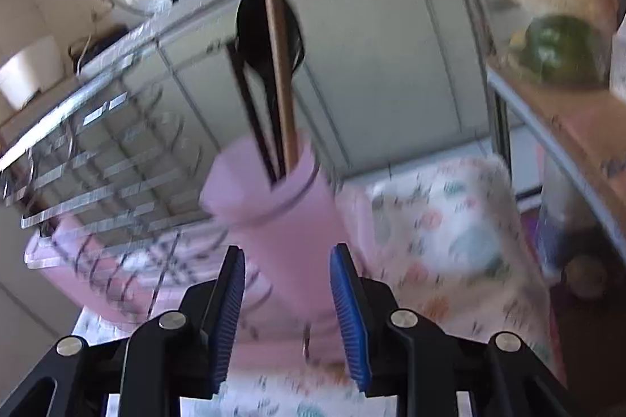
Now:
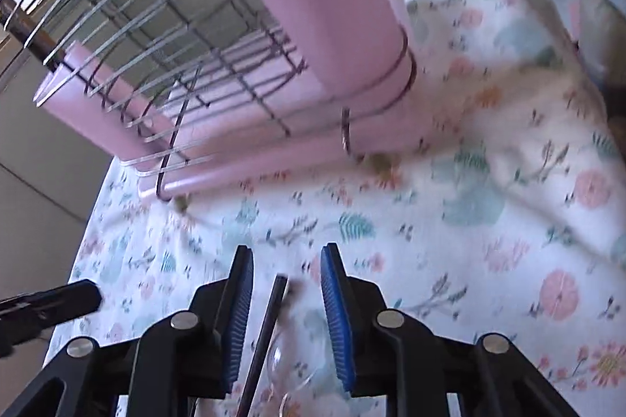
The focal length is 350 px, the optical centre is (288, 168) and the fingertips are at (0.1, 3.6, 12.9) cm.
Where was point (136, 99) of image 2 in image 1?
[119, 277]
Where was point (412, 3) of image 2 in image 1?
[378, 198]
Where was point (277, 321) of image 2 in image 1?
out of view
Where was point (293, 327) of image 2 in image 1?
out of view
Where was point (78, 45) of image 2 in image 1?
[70, 216]
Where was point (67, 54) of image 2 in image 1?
[58, 224]
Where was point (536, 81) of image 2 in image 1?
[481, 293]
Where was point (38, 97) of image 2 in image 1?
[30, 262]
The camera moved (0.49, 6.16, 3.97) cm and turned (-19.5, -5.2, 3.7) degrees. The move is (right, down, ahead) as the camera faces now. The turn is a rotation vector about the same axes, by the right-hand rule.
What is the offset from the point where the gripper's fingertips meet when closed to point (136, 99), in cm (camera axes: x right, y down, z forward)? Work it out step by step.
Match in image 1: (119, 277)
Lens distortion: too large to triangulate
Depth by eye ≈ 27.7 cm
Right of the camera ≈ -13.1 cm
Down from the camera ≈ -5.9 cm
From the fingertips = (right, down, depth) - fingertips = (-13.1, -5.9, 27.7) - (0.1, 3.6, 12.9) = (-13.2, -9.5, 14.8) cm
Is that point where the fingertips would close? no
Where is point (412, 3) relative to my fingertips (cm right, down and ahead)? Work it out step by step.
Match in image 1: (378, 198)
Lens distortion: too large to triangulate
Depth by eye ≈ 28.4 cm
Right of the camera ≈ 11.5 cm
Down from the camera ≈ -15.4 cm
From the fingertips = (right, down, depth) - fingertips = (11.5, -15.4, 28.4) - (0.1, 3.6, 12.9) = (11.4, -19.0, 15.5) cm
Is that point where the fingertips would close? no
